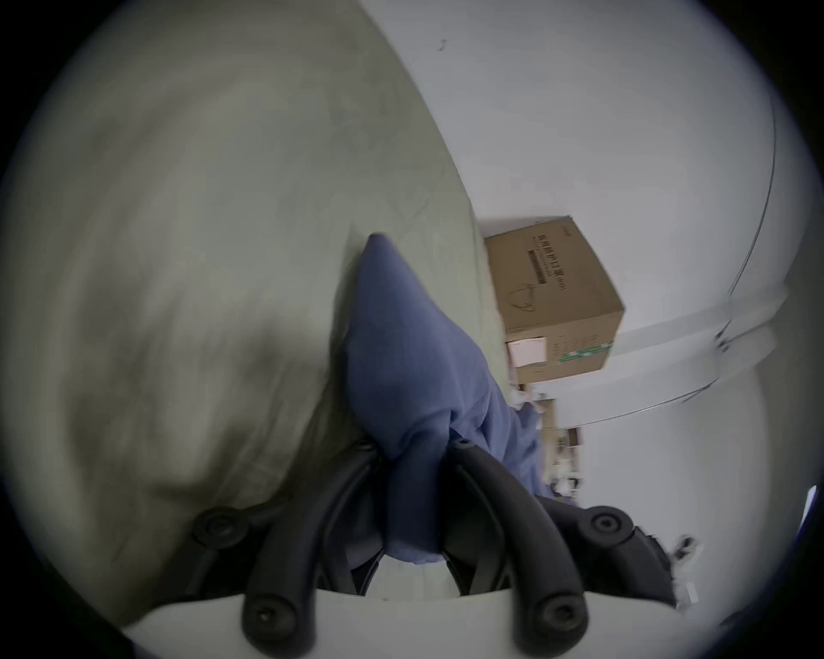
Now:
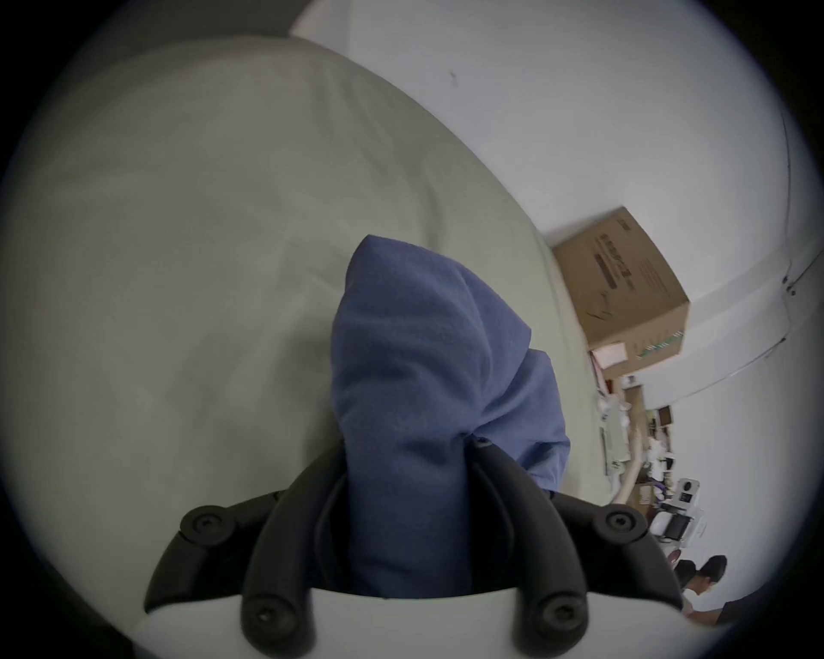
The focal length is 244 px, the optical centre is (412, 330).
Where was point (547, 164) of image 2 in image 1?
[502, 149]
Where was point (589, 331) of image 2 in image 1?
[508, 321]
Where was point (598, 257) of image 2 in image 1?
[532, 254]
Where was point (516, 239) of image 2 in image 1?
[442, 173]
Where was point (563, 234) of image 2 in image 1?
[500, 227]
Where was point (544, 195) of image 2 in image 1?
[490, 181]
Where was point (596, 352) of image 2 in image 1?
[513, 345]
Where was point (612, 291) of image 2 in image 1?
[540, 285]
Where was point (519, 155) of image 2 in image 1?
[476, 132]
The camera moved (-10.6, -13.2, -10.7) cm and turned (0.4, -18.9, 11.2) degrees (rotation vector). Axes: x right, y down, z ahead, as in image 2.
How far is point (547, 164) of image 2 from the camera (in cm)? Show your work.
Match in image 1: (502, 149)
Lens distortion: too large to triangulate
Depth ≈ 75.9 cm
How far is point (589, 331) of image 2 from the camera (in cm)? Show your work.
Match in image 1: (508, 321)
Lens distortion: too large to triangulate
Depth ≈ 82.6 cm
